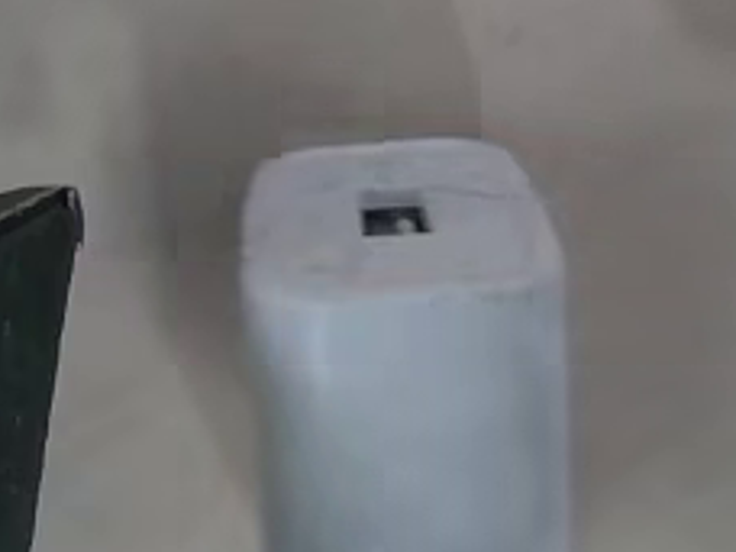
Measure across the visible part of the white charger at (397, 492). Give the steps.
Physical size ≈ 2.2 cm
Edge pixels: (267, 503), (566, 478)
Apparent size = √((566 − 267)² + (503 − 478)²) = 300 px
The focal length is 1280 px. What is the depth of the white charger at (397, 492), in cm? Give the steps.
Distance = focal length × physical size / apparent size = 1280 × 2.2 / 300 = 9.4 cm
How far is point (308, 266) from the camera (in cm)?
9.2
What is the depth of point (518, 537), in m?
0.092
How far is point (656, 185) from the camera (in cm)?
11.7
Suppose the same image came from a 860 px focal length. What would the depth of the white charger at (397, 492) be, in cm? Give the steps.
Distance = focal length × physical size / apparent size = 860 × 2.2 / 300 = 6.3 cm
